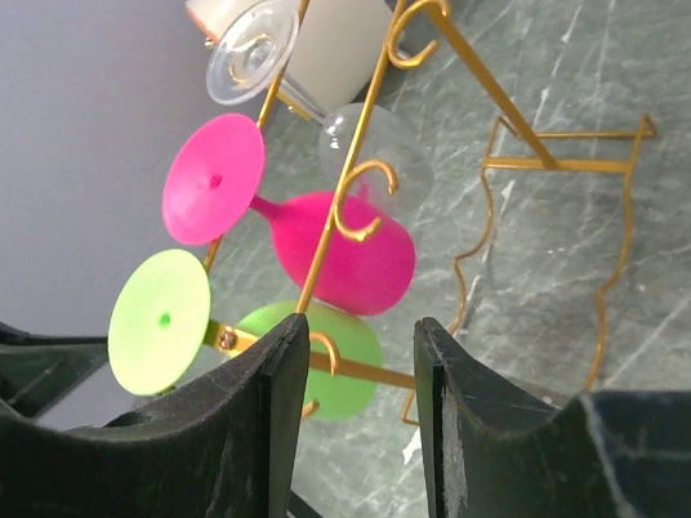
- What's the distance between the surface at (462, 173) and the surface at (499, 141)? Answer in cm. A rough figure will do. Leave out the unit.
= 6
- Measured from the camera, is the surface at (471, 164) farther than the surface at (124, 34)? Return a boolean.
= false
- Distance between the surface at (574, 132) and the surface at (94, 312) please
Answer in cm. A rough figure will do. Leave out the unit.
= 73
- How far does the surface at (94, 312) lie from the point of view of this shot? Answer in cm. A rough figure will do. Leave out the unit.
= 82
- Who's closer to the camera, the surface at (315, 43) or the surface at (574, 132)?
= surface at (574, 132)
- What depth would a depth sensor at the camera report for the surface at (499, 141)? Answer in cm. A rough figure will do. Leave out the unit.
= 58
- Estimate depth: the surface at (462, 173). Answer in cm. A rough figure will do. Leave out the unit.
= 60
- Measure the surface at (471, 164) to the surface at (315, 43), straight line. Answer in cm. A rough figure will do. Leave out the unit.
= 24
